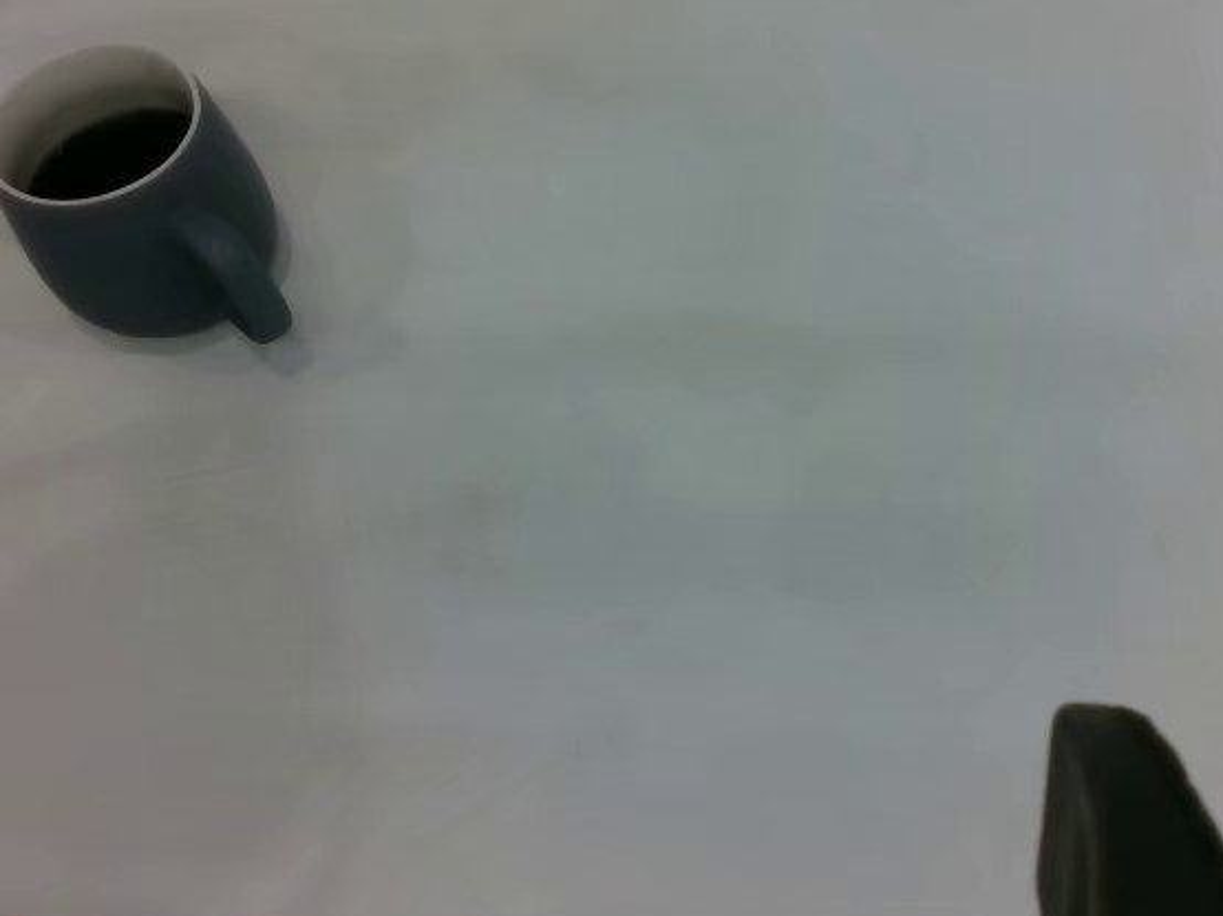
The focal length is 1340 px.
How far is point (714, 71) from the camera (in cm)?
63.2
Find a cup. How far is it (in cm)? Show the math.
Position in the image: (140, 224)
Edges: (145, 51), (145, 336)
Apparent size = 336 - 51 = 285 px
Actual size ≈ 11.3 cm
Distance from the camera = focal length * actual size / apparent size = 1340 * 11.3 / 285 = 53.1 cm
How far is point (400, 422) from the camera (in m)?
0.54
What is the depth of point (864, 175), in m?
0.60
